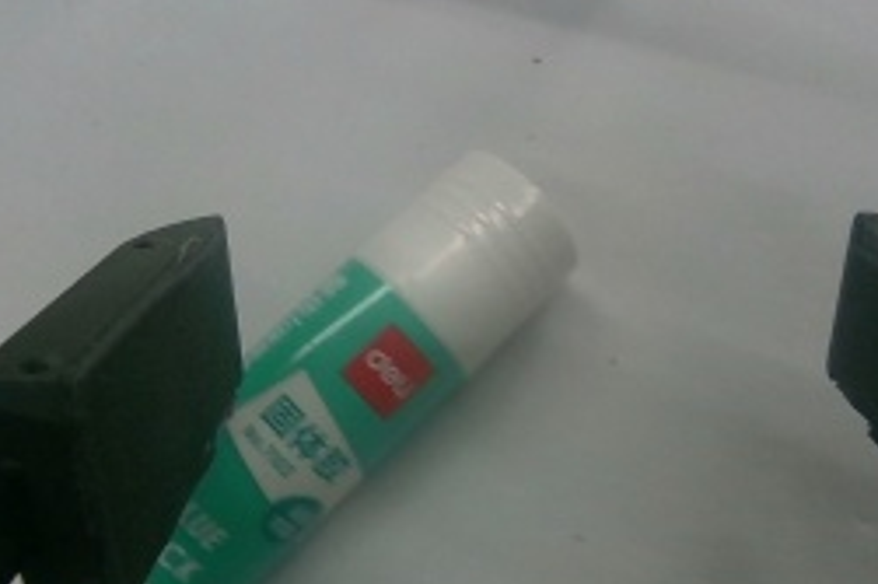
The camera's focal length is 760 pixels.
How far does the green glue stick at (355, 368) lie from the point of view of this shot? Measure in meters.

Depth: 0.10 m.

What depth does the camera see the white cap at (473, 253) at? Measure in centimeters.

Around 11 cm.

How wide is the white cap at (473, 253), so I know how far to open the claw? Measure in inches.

Something like 1 in.

